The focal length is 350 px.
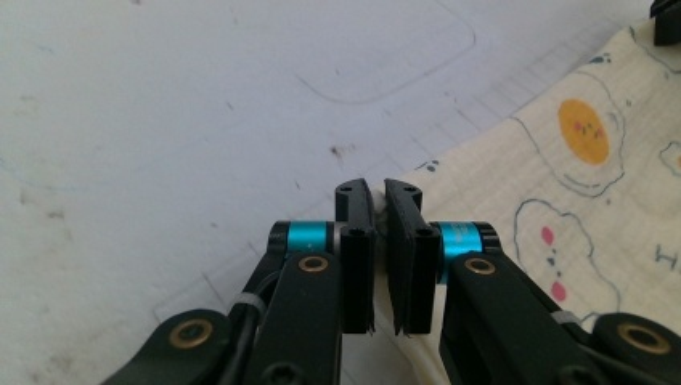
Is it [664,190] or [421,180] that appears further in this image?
[664,190]

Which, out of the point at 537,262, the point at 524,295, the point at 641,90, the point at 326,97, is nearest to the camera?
the point at 524,295

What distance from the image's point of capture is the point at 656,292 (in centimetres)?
15.7

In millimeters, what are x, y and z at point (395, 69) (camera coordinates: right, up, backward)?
(33, 74, -211)

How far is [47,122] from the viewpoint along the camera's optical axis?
0.149m

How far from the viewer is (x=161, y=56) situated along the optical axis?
18.2 cm

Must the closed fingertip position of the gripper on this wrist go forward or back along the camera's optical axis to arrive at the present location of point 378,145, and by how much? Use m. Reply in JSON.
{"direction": "forward", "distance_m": 0.062}

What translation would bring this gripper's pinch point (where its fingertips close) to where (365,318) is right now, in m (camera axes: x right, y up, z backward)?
(-0.004, -0.022, 0.032)

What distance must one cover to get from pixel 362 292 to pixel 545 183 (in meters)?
0.139

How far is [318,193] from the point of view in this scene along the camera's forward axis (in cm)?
15.4

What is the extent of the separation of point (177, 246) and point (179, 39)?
0.125 meters

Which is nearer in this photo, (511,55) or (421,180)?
(421,180)

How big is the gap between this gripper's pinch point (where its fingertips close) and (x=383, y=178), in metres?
0.054

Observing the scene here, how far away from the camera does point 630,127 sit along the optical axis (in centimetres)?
21.1

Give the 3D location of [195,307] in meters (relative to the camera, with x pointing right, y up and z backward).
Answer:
(-0.050, -0.040, -0.120)

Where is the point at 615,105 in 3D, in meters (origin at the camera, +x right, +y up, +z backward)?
(0.168, 0.054, -0.211)

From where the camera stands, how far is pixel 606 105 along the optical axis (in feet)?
0.686

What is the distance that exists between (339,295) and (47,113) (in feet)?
0.543

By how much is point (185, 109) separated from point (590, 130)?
0.724 ft

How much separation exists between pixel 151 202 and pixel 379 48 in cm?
16.0

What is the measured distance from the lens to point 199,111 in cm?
16.7

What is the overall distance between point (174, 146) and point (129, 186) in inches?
1.01

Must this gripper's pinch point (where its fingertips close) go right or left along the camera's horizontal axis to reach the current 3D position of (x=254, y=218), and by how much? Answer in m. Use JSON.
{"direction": "left", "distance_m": 0.045}

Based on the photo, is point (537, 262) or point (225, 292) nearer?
point (225, 292)

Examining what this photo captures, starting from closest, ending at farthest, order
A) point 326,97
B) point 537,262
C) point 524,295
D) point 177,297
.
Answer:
1. point 524,295
2. point 177,297
3. point 537,262
4. point 326,97

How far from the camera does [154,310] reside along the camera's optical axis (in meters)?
0.118

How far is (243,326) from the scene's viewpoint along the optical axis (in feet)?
0.200
